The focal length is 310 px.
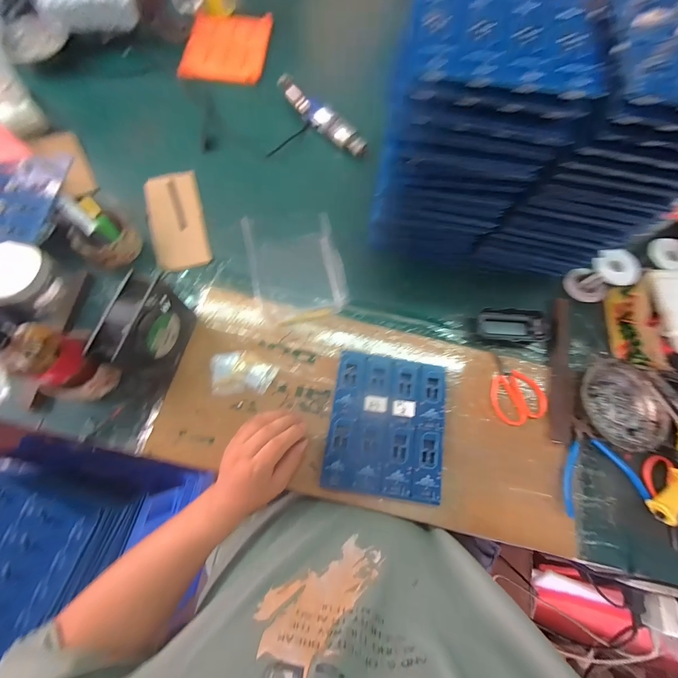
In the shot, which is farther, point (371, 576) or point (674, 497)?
point (674, 497)

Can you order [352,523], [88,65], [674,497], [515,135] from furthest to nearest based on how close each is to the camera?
1. [88,65]
2. [674,497]
3. [352,523]
4. [515,135]

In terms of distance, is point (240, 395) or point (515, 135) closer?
point (515, 135)

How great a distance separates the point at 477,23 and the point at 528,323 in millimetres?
390

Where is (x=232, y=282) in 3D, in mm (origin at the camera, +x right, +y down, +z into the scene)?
(-180, -95, 522)

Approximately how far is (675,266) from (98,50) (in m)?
1.184

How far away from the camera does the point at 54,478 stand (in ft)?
2.340

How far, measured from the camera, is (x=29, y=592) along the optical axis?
0.453 metres

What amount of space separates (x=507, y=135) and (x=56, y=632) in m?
0.649

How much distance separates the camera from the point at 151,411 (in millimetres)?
441

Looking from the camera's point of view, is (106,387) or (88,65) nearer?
(106,387)

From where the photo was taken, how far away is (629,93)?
0.876ft

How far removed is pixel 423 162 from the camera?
1.135ft

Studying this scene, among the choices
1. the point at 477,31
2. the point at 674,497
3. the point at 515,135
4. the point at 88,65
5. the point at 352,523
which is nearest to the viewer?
the point at 477,31

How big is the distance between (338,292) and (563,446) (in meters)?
0.408

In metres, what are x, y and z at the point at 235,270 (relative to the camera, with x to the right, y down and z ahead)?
(-0.177, -0.116, 0.527)

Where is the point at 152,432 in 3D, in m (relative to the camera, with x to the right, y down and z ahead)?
(-0.262, 0.131, 0.434)

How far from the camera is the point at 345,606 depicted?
27.9 centimetres

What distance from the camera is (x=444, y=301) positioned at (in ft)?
1.831

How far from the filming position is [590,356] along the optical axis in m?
0.503

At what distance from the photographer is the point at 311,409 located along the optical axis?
45.2 cm

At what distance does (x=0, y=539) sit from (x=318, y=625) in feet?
1.818

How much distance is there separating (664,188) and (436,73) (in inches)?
12.15
